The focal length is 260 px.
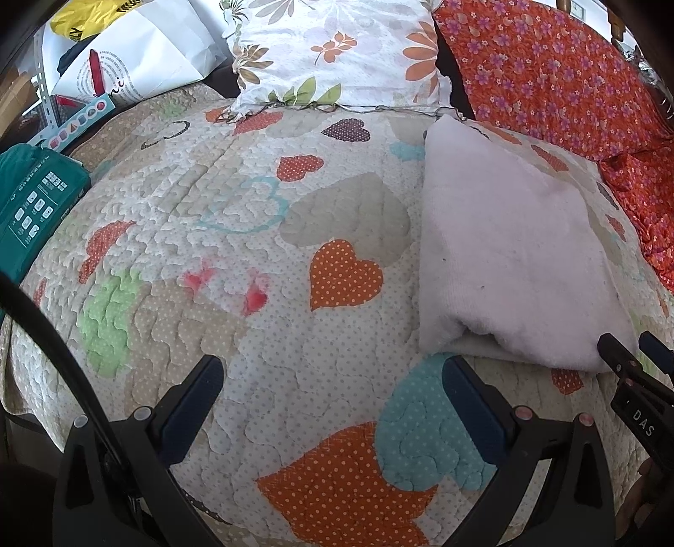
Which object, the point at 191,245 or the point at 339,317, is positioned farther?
the point at 191,245

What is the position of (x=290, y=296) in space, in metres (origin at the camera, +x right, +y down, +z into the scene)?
(-0.028, 0.010, 0.173)

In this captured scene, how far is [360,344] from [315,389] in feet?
0.125

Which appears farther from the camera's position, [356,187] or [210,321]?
[356,187]

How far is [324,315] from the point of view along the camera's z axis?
164 mm

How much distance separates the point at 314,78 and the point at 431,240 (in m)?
0.398

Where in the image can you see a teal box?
(34, 202)

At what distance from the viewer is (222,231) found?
0.217 meters

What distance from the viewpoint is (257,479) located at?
10.6 cm

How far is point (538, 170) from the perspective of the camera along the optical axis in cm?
26.2

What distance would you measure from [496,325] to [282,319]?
0.410 feet

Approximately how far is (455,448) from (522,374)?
0.066 metres

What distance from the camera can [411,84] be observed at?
341mm

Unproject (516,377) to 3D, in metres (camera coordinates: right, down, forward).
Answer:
(0.118, 0.062, 0.128)

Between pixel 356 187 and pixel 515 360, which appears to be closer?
pixel 515 360

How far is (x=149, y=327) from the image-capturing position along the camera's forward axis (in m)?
0.153

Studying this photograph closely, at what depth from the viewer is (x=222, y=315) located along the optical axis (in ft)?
0.531

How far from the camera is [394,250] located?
19.9cm
